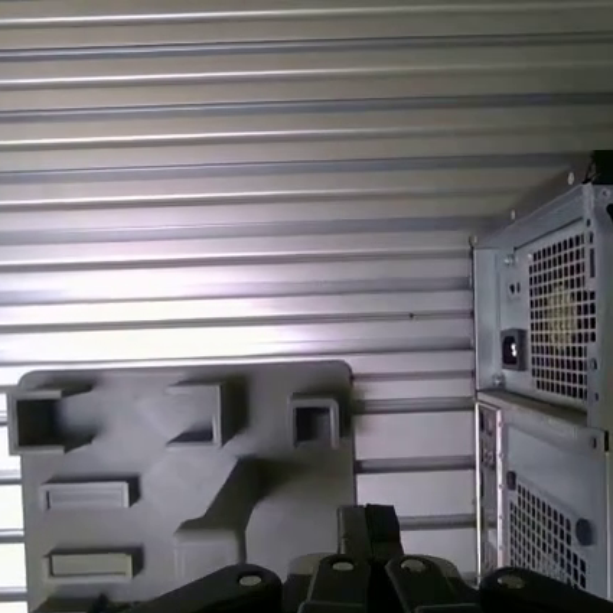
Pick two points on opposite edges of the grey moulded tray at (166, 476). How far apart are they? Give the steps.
Actual size ≈ 21.5 cm
Edges: (25, 509), (355, 495)
Size in pixels = √((355 − 25)² + (509 − 495)²) = 330 px
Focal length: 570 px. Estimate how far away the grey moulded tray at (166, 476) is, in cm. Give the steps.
Distance = focal length × actual size ÷ size in pixels = 570 × 21.5 ÷ 330 = 37.1 cm
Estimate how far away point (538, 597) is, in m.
0.102
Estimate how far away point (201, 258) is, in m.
0.373
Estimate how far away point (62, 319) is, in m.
0.375
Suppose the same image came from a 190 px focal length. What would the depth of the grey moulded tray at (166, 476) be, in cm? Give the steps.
Distance = focal length × actual size ÷ size in pixels = 190 × 21.5 ÷ 330 = 12.4 cm
